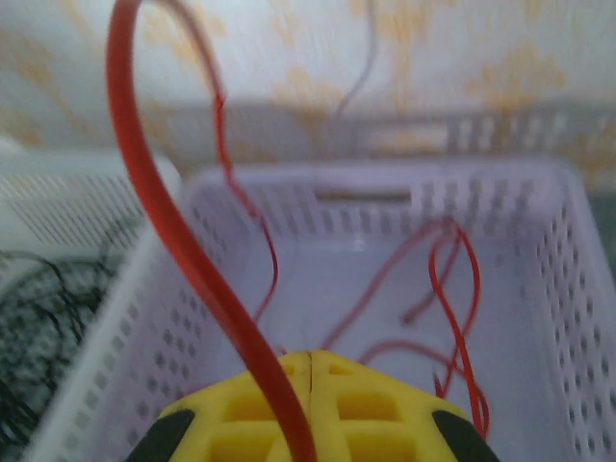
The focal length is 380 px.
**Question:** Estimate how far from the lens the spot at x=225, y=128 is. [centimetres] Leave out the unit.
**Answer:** 31.6

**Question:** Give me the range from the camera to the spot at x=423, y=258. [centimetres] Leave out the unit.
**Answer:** 29.0

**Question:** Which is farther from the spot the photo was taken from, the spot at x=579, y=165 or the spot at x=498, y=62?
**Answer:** spot at x=579, y=165

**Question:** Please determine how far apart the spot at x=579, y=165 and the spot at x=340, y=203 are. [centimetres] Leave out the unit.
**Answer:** 19.1

